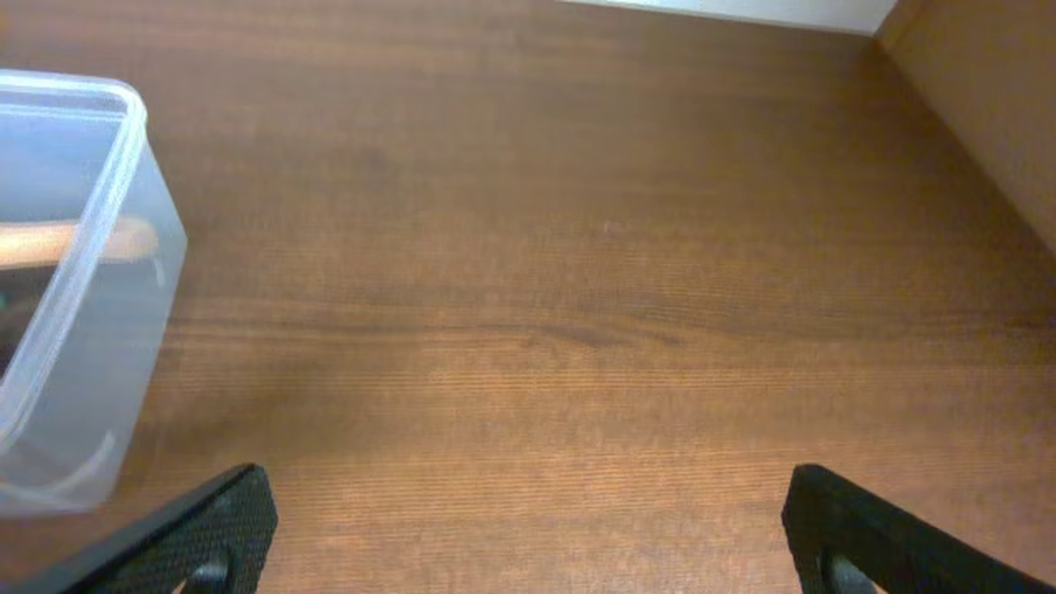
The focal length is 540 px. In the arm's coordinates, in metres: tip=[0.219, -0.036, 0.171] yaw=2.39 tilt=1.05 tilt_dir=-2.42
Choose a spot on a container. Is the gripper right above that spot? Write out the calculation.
Container: pixel (93, 372)
Going straight down, the gripper lands: below the picture
Gap right in the picture ≈ -0.161 m
Gap up in the picture ≈ 0.074 m
Picture right, in the arm's axes = (cos(yaw), sin(yaw)) = (cos(2.39), sin(2.39)) = (-0.731, 0.683)
Picture up, in the arm's axes = (-sin(yaw), cos(yaw)) = (-0.683, -0.731)
Move = gap right · picture right + gap up · picture up = -0.161 · (-0.731, 0.683) + 0.074 · (-0.683, -0.731) = (0.067, -0.164) m
Goal = tip + move = (0.219, -0.036) + (0.067, -0.164) = (0.286, -0.200) m
Length of the move = √(0.067² + (-0.164)²) = 0.177 m
Lined up (within 0.02 m)? 0.177 ≥ 0.02, so no
